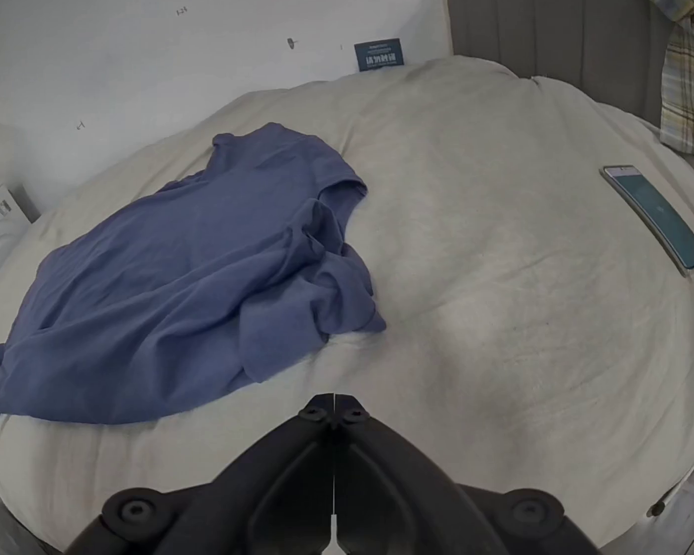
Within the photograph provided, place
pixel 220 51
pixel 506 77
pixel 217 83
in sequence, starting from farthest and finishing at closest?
pixel 217 83 → pixel 220 51 → pixel 506 77

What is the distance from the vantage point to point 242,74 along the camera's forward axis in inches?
32.14

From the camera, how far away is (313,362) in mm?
168

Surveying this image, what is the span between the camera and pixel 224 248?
10.30 inches

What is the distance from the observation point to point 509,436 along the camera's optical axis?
0.387ft

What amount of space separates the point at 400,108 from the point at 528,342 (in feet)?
1.360

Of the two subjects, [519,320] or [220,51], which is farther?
[220,51]

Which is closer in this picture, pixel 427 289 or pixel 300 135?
pixel 427 289

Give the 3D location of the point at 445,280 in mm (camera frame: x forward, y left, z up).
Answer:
(188, -68, -3)

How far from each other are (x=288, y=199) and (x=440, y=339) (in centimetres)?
21.0

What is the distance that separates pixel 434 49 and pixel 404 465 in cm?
126.3

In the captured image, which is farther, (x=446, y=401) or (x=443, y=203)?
(x=443, y=203)

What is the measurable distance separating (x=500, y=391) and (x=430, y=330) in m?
0.056

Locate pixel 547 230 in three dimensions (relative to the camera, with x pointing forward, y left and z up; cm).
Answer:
(19.5, -16.7, 3.8)

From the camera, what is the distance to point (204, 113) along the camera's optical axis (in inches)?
34.81

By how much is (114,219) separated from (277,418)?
1.515 feet

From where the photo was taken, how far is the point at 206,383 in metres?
0.159

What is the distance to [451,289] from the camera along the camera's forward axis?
0.598 ft

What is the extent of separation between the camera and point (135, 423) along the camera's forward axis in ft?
0.504

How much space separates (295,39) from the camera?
76.0 centimetres

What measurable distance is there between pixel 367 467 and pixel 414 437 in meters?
0.074

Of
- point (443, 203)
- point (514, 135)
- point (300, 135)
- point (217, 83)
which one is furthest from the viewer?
point (217, 83)

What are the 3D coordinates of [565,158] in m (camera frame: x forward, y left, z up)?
(0.248, -0.259, 0.137)
